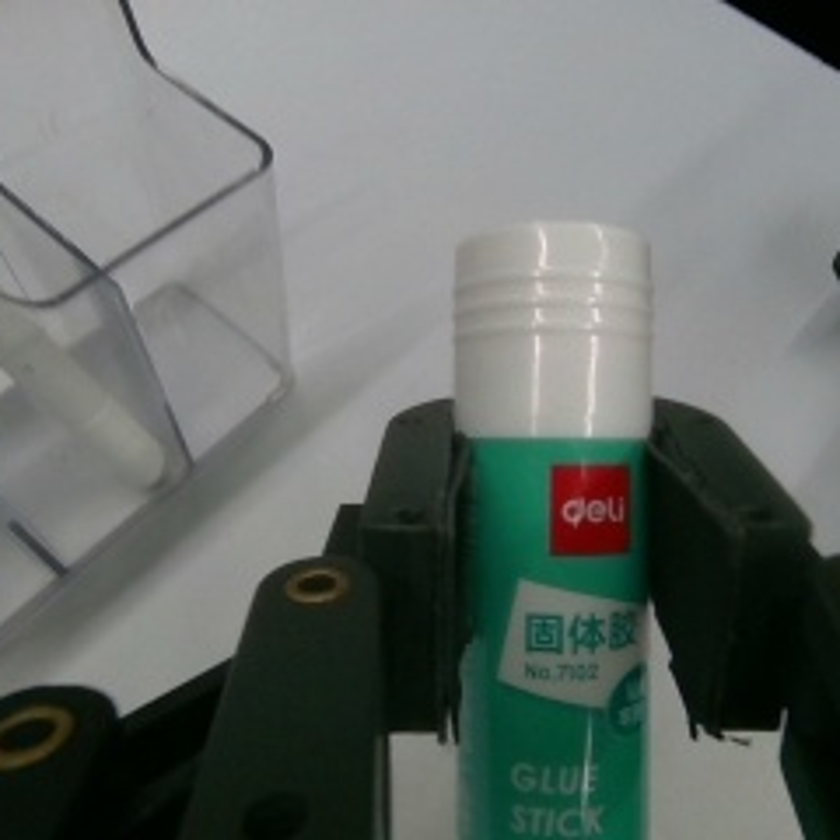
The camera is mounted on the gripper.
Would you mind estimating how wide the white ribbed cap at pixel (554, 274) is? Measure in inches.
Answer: 0.9 inches.
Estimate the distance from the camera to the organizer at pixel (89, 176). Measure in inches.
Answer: 7.5 inches.
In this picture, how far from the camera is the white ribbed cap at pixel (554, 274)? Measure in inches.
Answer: 3.3 inches.
